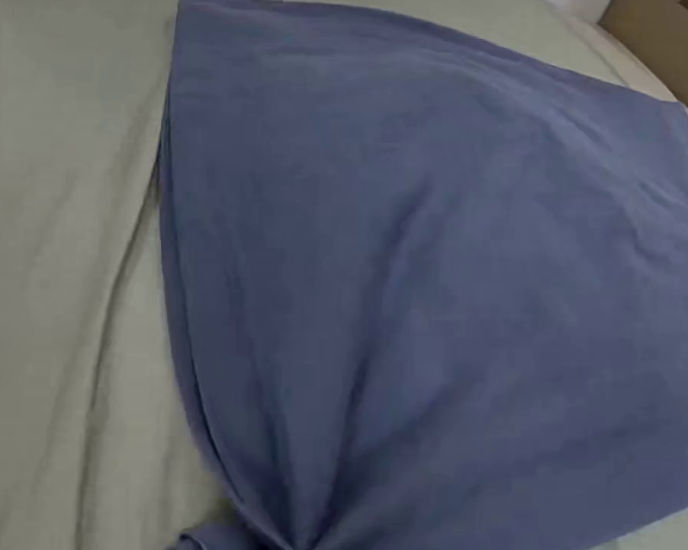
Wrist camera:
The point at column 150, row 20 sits 0.273 metres from the camera.
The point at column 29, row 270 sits 0.127 metres from the camera.
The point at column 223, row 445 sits 0.109 metres from the camera.
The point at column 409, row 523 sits 0.106 metres from the camera.
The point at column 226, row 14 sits 0.254 metres from the camera.
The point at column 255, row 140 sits 0.185 metres from the camera.
